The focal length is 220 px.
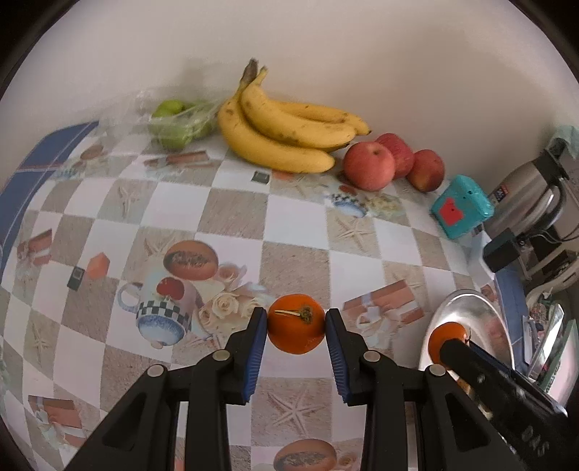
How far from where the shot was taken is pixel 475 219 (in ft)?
0.830

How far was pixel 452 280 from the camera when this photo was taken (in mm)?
256

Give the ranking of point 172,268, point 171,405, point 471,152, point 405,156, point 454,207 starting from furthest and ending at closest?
point 471,152 > point 405,156 > point 454,207 > point 172,268 > point 171,405

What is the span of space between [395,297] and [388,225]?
10.0 centimetres

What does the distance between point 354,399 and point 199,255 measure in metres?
0.173

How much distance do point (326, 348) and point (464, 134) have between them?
498mm

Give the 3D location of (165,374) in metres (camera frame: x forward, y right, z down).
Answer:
(0.066, -0.049, 0.045)

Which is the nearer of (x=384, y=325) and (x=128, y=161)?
(x=384, y=325)

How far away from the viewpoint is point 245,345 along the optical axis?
8.8cm

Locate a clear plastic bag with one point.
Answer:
(177,123)

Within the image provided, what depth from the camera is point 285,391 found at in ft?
0.499

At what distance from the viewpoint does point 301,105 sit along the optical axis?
258mm

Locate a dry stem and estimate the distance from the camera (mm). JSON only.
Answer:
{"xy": [288, 313], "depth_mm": 119}

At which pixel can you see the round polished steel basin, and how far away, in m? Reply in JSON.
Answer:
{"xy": [469, 301], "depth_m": 0.214}

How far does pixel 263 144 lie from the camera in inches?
9.73

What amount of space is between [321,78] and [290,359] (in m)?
0.389

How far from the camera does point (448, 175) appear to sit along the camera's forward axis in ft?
1.352

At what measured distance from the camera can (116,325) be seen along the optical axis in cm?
13.9

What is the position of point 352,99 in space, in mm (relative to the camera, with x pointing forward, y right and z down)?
(303, 101, -265)

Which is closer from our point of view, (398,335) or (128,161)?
(398,335)
